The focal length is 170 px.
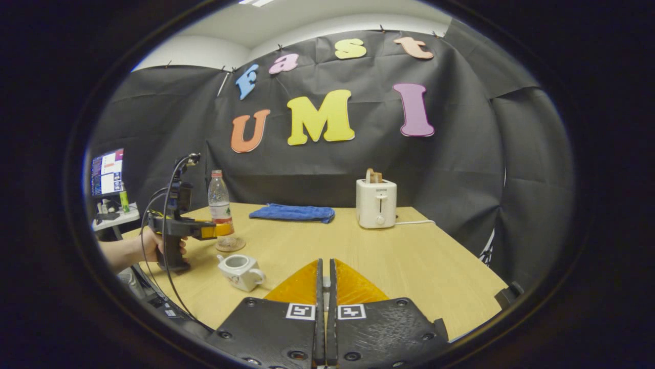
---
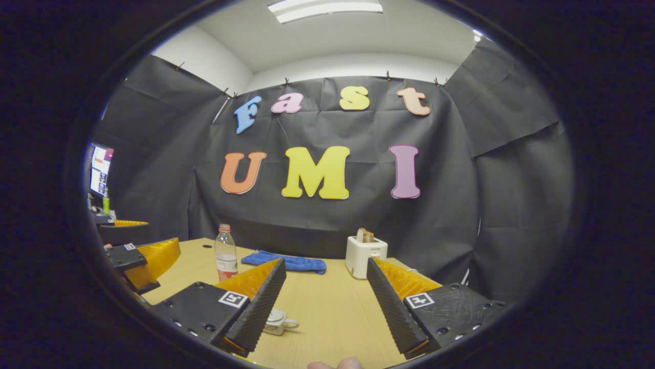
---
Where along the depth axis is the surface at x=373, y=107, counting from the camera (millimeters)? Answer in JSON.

{"answer_mm": 870}

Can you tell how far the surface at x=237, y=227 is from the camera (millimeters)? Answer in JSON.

{"answer_mm": 812}

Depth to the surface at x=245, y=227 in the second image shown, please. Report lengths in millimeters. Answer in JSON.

{"answer_mm": 808}

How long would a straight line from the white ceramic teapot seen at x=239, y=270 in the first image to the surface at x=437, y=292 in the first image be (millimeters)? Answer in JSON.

{"answer_mm": 322}

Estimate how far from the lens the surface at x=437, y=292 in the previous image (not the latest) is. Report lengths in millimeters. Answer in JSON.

{"answer_mm": 169}

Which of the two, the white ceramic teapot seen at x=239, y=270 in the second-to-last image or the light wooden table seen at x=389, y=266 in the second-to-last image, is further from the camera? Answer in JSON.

{"answer": "light wooden table"}

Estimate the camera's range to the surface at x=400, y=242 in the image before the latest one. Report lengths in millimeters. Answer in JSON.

{"answer_mm": 390}

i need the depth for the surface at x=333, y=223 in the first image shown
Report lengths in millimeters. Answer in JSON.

{"answer_mm": 583}

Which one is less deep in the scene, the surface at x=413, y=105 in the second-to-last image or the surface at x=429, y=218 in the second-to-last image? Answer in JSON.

{"answer": "surface at x=413, y=105 in the second-to-last image"}

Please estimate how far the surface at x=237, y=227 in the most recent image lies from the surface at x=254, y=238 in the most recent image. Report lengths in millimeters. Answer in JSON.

{"answer_mm": 130}

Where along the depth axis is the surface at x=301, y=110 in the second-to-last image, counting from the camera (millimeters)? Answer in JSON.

{"answer_mm": 765}

